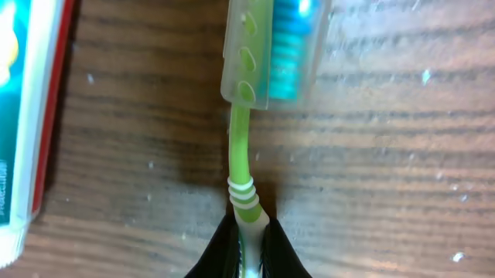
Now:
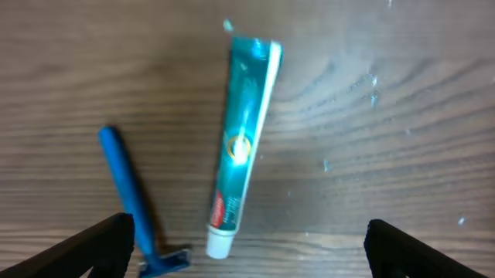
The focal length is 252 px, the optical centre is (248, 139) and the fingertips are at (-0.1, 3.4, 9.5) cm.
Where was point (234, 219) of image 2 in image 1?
[4, 204]
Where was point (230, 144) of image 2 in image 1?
out of view
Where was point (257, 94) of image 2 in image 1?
out of view
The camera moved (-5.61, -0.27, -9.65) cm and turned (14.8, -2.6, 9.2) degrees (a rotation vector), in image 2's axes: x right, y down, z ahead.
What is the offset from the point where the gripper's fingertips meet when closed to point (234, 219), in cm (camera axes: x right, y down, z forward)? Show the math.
Same point in image 1: (4, 204)
Lens distortion: small
Without the rotation = (4, 204) rotated by (-14.8, 2.6, -9.2) degrees = (16, 318)
Shift in x = 16 − 234 = -218 px
Pixels from centre = 16 − 248 = -232 px
Depth = (focal length × move right − pixels from centre × move ahead) ÷ shift = (252 × (-5.61) − (-232) × (-9.65)) ÷ (-218) = (-1413.72 − 2238.8) ÷ (-218) = -3652.52 ÷ (-218) = 16.8 cm
Right of the camera = (x − centre x) × depth ÷ focal length = (234 − 248) × 16.8 ÷ 252 = -0.9 cm
Down from the camera = (y − centre y) × depth ÷ focal length = (219 − 139) × 16.8 ÷ 252 = 5.3 cm
From the fingertips = (right, down, depth) − fingertips = (-0.9, 5.3, 16.8) − (-0.1, 3.4, 9.5) = (-0.8, 1.9, 7.3) cm
Would closing now pinch that exact spot? no
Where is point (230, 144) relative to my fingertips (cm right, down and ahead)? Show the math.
Same point in image 1: out of view, so can't triangulate
Estimated depth ≈ 16.0 cm
Right of the camera = (x − centre x) × depth ÷ focal length = (230 − 248) × 16.0 ÷ 252 = -1.1 cm
Down from the camera = (y − centre y) × depth ÷ focal length = (144 − 139) × 16.0 ÷ 252 = 0.3 cm
From the fingertips = (right, down, depth) − fingertips = (-1.1, 0.3, 16.0) − (-0.1, 3.4, 9.5) = (-1.0, -3.1, 6.5) cm
Would closing now pinch that exact spot? no
